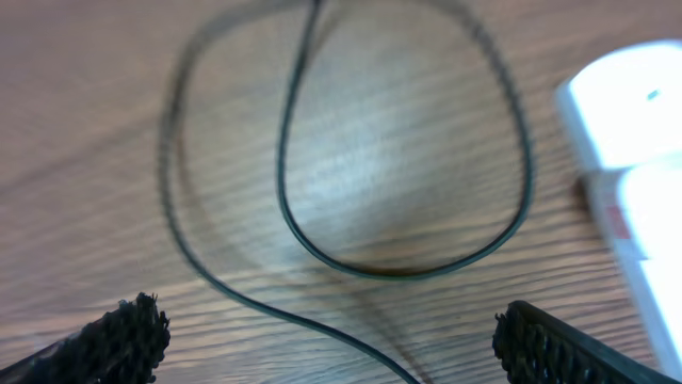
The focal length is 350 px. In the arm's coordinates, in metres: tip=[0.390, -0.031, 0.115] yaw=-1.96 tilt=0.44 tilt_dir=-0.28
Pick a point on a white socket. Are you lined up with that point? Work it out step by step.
White socket: at (629, 118)
Going straight down, the gripper lands at: (349, 247)
Error right in the image ≈ 0.153 m
Error up in the image ≈ 0.076 m
Image right, in the arm's axes = (cos(yaw), sin(yaw)) = (cos(-1.96), sin(-1.96)) = (-0.379, -0.925)
Image up, in the arm's axes = (-sin(yaw), cos(yaw)) = (0.925, -0.379)
Move = error right × image right + error up × image up = 0.153 × (-0.379, -0.925) + 0.076 × (0.925, -0.379) = (0.012, -0.170) m
New position = tip + move = (0.390, -0.031) + (0.012, -0.170) = (0.402, -0.201) m
Distance to move = √(0.012² + (-0.170)²) = 0.170 m
Lined up (within 0.02 m)? 0.170 ≥ 0.02, so no
